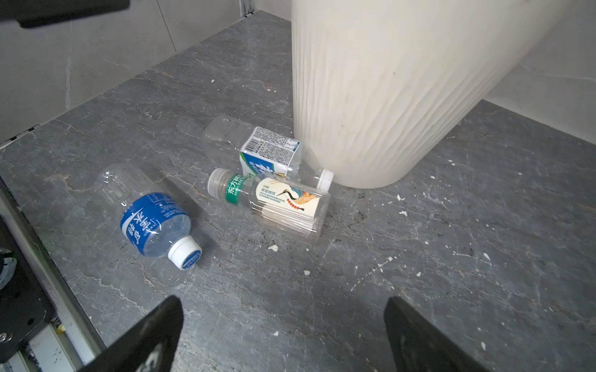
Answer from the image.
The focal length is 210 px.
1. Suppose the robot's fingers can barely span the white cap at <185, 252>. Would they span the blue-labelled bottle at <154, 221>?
no
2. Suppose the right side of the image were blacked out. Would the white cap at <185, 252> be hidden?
no
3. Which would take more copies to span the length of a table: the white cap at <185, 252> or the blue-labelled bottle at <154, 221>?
the white cap
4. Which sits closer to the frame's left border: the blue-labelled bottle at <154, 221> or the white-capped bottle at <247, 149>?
the blue-labelled bottle
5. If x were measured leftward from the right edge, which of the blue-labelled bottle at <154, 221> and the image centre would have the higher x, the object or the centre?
the object
